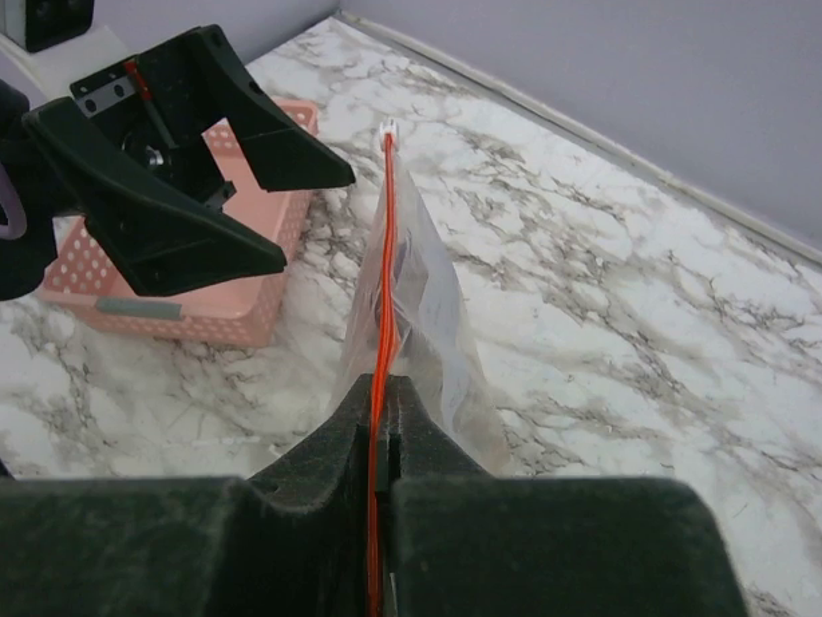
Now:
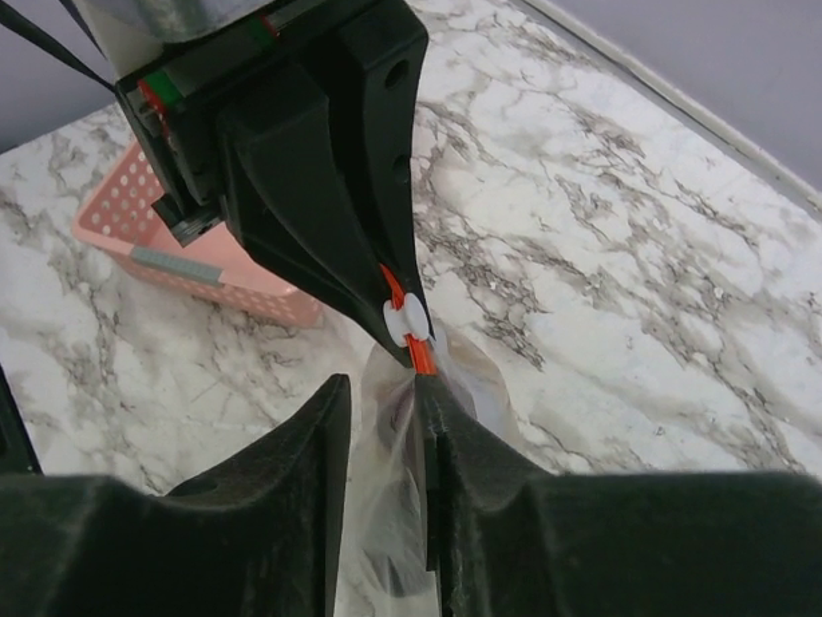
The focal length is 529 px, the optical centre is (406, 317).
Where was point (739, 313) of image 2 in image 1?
[618, 275]
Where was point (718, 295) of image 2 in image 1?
[599, 263]
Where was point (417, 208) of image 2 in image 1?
[341, 232]
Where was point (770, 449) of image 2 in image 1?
[657, 376]
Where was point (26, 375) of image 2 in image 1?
[7, 433]
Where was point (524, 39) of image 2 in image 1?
[410, 79]
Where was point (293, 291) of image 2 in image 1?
[246, 312]
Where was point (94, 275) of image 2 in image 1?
[58, 334]
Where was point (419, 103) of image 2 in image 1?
[330, 144]
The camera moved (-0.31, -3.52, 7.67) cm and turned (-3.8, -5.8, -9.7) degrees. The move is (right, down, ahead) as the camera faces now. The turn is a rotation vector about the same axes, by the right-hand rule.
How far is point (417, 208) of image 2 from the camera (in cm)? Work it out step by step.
Match in image 1: (341, 232)
Lens distortion: small
Corrected for the turn = (341, 232) rotated by (3.8, 5.8, 9.7) degrees = (412, 191)
Parallax in y = 191 - 208 = -17 px
Pixels from centre = 191 - 317 = -126 px
Depth = (focal length · move down - pixels from centre · move ahead) / parallax = (529 · (-3.52) - (-126) · 7.67) / (-17) = (-1862.08 - (-966.42)) / (-17) = -895.66 / (-17) = 52.7 cm
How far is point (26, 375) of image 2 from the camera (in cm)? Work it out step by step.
Match in image 1: (7, 433)
Lens distortion: small
Corrected for the turn = (7, 433) rotated by (3.8, 5.8, 9.7) degrees = (78, 331)
Parallax in x = 78 - 26 = 52 px
Pixels from centre = 78 - 406 = -328 px
Depth = (focal length · move right - pixels from centre · move ahead) / parallax = (529 · (-0.31) - (-328) · 7.67) / 52 = (-163.99 - (-2515.76)) / 52 = 2351.77 / 52 = 45.2 cm
